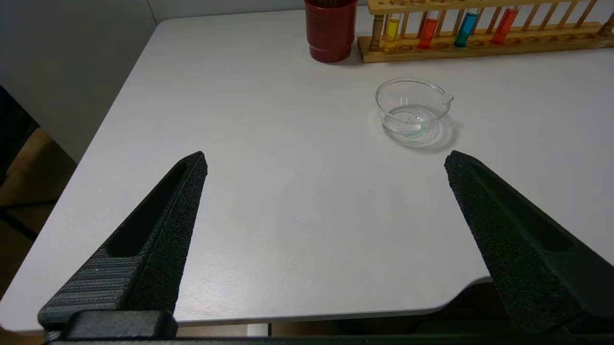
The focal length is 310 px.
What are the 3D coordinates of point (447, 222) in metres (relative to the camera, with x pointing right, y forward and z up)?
(0.143, 0.307, -0.052)

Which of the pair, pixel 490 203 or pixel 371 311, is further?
pixel 371 311

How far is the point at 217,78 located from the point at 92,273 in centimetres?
46.0

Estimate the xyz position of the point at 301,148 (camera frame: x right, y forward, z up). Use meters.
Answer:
(-0.003, 0.383, 0.027)

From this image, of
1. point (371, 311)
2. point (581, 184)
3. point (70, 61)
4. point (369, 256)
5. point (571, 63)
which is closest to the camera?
point (371, 311)

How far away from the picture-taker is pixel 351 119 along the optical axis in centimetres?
41.0

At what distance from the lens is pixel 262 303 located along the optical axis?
10.52 inches

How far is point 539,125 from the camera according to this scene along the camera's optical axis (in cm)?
38.4

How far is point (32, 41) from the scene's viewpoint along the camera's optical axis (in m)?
0.71

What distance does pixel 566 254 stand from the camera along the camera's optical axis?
7.3cm

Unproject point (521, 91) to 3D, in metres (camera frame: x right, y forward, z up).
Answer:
(0.303, 0.427, 0.109)

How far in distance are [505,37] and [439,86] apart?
7.28 inches

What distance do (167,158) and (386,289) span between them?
0.29 meters

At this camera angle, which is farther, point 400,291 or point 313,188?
point 313,188

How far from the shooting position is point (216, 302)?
27.0cm

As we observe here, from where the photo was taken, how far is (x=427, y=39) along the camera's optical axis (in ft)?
1.59

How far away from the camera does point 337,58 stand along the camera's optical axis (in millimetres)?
496

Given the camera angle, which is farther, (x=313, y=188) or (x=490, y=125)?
(x=490, y=125)

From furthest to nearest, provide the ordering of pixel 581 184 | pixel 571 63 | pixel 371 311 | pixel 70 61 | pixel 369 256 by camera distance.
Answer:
pixel 70 61 > pixel 571 63 > pixel 581 184 > pixel 369 256 > pixel 371 311

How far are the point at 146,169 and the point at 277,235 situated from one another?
192 millimetres

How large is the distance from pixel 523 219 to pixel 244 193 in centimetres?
28.7

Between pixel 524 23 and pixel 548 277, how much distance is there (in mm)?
640

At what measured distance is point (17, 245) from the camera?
129.7cm
